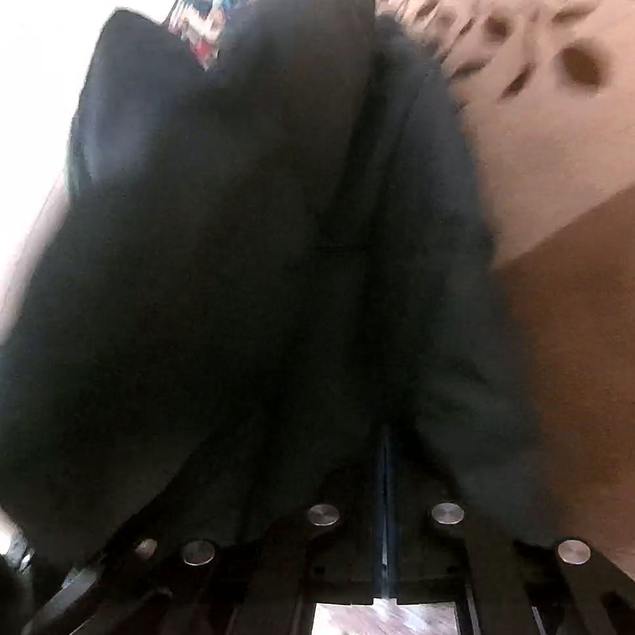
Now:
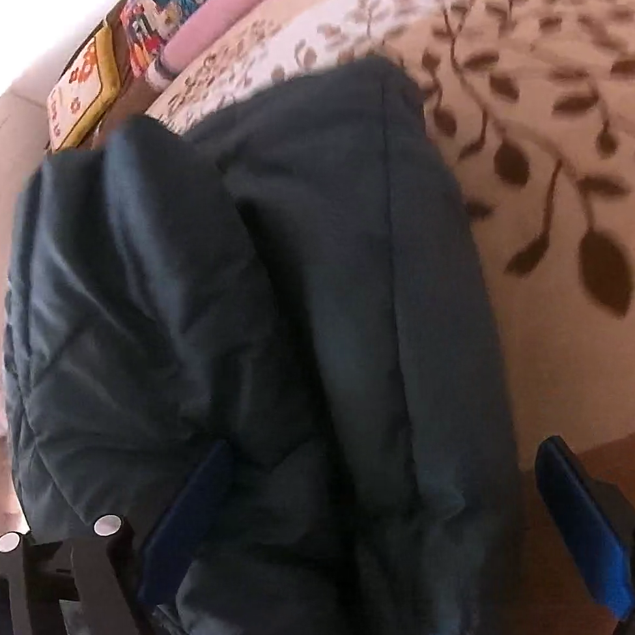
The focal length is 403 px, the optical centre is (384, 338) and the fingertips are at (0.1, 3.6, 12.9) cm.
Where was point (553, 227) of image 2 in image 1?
[537, 55]
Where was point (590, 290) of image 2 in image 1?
[572, 85]
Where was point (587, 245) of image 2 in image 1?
[564, 56]
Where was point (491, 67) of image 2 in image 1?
out of view
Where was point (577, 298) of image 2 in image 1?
[561, 95]
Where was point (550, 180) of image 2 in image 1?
[529, 27]
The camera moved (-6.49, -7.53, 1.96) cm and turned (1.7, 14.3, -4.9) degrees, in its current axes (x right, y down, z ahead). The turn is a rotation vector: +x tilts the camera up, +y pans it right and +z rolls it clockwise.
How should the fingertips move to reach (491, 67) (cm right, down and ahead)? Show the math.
Same point in image 1: out of view, so can't triangulate
Estimated depth ≈ 19.1 cm
Right of the camera ≈ 6.3 cm
Down from the camera ≈ -15.9 cm
Offset = (right, down, depth) − fingertips = (6.3, -15.9, 19.1) − (0.1, 3.6, 12.9) = (6.2, -19.5, 6.2) cm
Between the fingers? no
